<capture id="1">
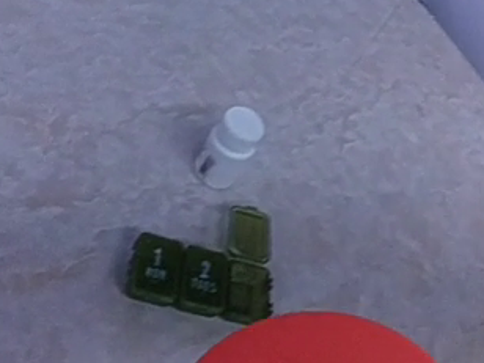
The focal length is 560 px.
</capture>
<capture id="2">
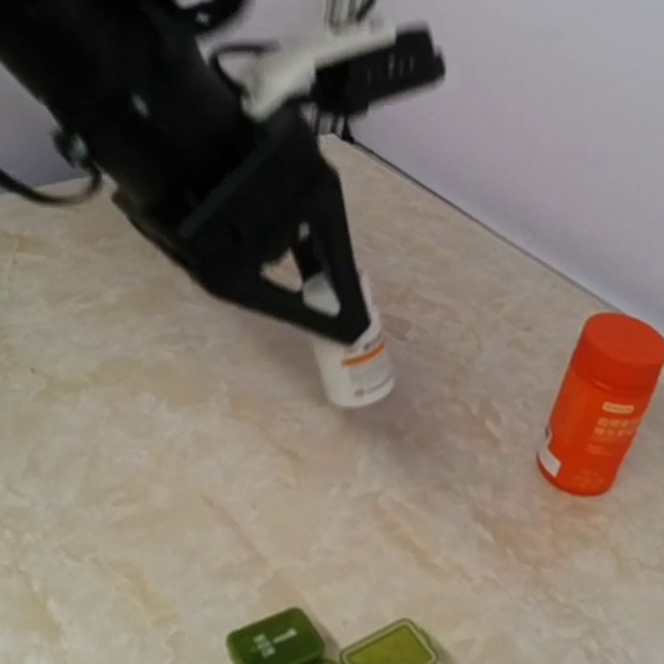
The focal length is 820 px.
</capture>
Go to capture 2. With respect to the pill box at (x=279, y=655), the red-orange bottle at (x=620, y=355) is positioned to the right in the frame.
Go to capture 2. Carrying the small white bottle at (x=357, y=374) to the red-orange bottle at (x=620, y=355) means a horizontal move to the right in the frame.
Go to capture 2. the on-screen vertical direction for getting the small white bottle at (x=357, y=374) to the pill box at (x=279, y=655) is down
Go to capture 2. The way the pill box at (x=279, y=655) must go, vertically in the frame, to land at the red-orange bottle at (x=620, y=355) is up.
